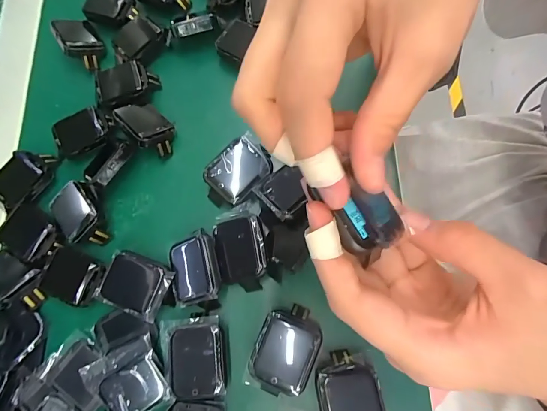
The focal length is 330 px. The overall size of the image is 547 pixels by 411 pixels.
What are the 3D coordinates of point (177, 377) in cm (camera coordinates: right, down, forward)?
(-5.8, 10.4, 19.5)

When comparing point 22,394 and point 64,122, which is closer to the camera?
point 22,394

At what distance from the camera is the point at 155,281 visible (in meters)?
0.211

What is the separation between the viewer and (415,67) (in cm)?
12.2

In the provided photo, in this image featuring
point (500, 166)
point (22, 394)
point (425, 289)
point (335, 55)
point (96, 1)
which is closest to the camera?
point (335, 55)

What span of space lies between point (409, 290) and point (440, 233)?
0.032 meters

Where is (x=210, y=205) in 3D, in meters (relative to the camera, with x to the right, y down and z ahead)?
(-0.047, 0.000, 0.242)

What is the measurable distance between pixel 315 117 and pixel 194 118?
0.176m

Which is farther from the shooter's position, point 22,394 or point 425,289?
point 22,394

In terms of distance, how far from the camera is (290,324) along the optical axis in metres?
0.199

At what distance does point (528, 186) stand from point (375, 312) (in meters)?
0.288

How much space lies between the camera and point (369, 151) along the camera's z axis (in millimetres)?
130

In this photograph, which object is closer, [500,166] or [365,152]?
[365,152]

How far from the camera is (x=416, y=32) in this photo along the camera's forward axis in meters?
0.118

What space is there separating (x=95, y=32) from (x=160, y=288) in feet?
0.768

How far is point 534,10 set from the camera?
9.65 inches

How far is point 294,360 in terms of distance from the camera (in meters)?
0.192

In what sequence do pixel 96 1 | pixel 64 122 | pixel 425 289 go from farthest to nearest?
pixel 96 1 → pixel 64 122 → pixel 425 289

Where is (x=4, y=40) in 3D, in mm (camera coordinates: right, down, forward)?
(-246, -150, 296)

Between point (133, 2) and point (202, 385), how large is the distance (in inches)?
12.10

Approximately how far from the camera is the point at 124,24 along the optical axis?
276 millimetres

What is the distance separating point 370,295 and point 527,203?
10.66 inches

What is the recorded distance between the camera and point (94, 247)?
23.4 cm
